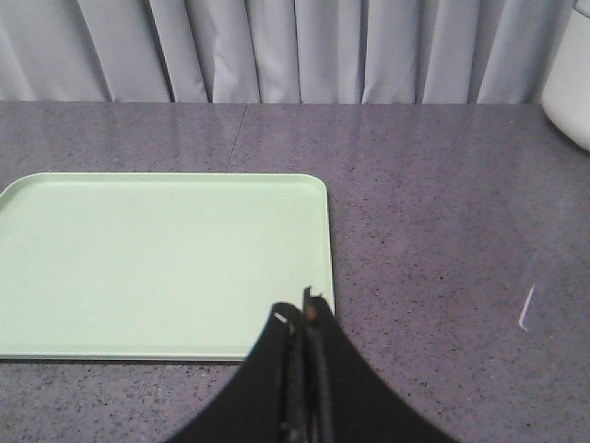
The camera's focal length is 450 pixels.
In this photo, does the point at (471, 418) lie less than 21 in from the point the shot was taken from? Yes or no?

yes

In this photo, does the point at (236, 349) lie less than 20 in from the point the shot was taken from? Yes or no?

yes

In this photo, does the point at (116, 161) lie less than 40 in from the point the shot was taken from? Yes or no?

yes

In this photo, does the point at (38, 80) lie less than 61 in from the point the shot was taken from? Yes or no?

yes

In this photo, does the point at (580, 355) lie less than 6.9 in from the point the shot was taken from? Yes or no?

no

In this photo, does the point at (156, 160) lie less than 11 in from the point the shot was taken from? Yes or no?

no

